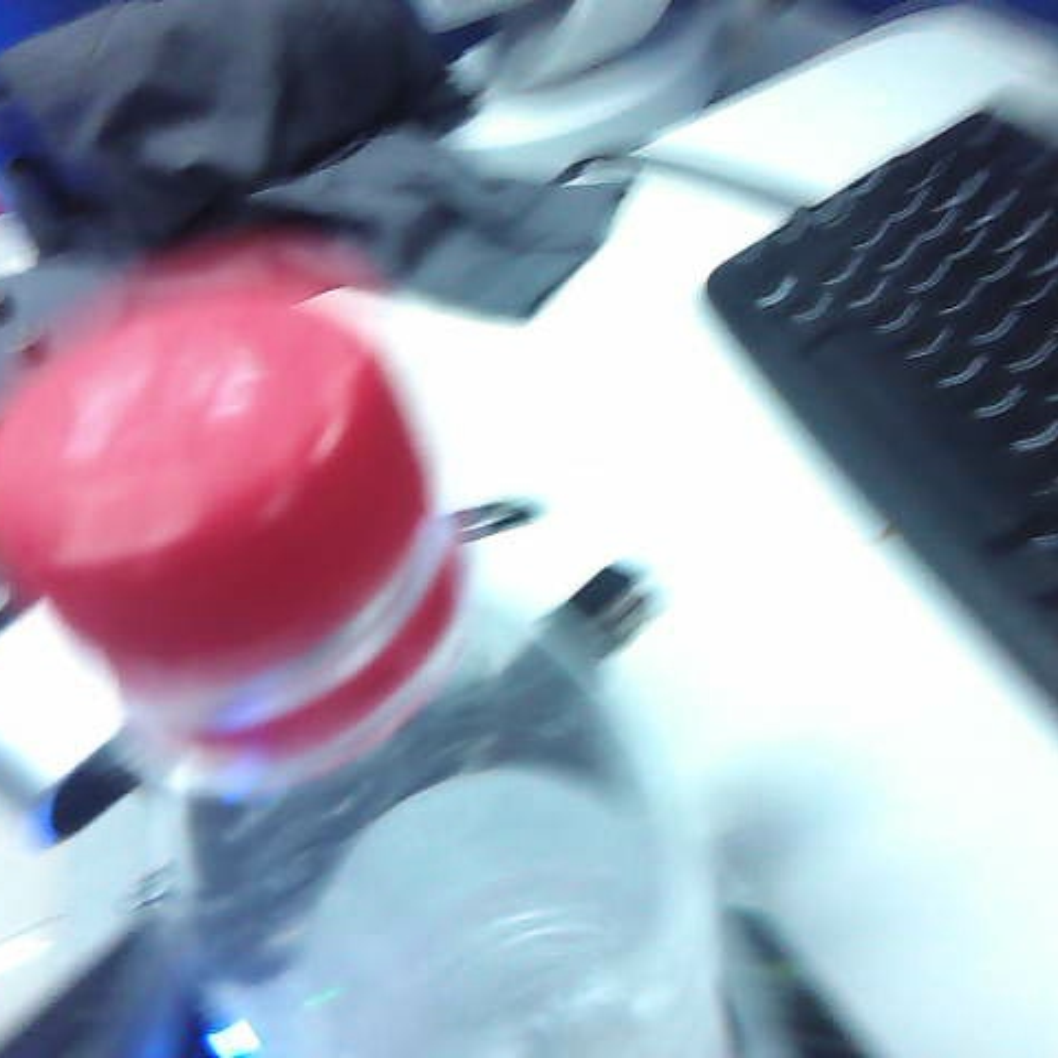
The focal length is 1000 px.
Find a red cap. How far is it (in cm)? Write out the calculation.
Pixel: (203, 479)
Edge pixels: (63, 614), (366, 345)
Apparent size = sqrt((366 - 63)^2 + (614 - 345)^2) = 405 px
True size ≈ 3.0 cm
Distance from the camera = focal length * true size / apparent size = 1000 * 3.0 / 405 = 7.4 cm
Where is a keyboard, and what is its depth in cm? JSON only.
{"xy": [1001, 331], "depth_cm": 34.7}
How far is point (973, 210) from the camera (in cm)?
39.1
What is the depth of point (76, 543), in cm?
7.1
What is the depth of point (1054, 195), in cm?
37.7
